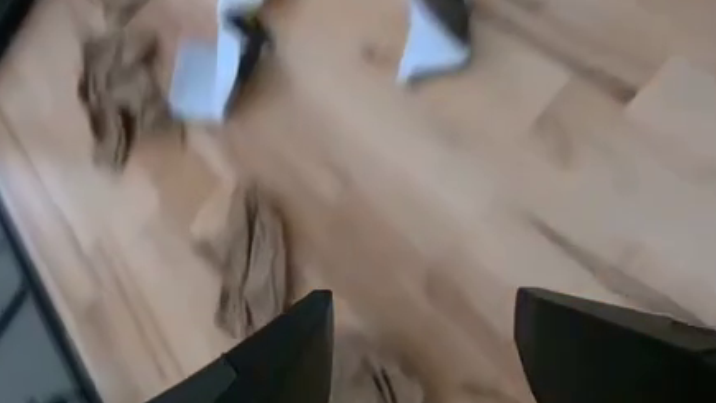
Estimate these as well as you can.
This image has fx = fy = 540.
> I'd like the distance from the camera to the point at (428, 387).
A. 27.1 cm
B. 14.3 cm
A.
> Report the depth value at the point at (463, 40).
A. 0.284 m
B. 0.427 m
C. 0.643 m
A.
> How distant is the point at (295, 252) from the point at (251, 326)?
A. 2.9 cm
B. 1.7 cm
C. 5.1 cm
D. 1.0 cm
C.
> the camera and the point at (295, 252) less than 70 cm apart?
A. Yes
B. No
A.
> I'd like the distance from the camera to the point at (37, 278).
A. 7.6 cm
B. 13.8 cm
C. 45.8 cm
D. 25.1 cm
C.
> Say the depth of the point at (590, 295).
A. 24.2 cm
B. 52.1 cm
A.
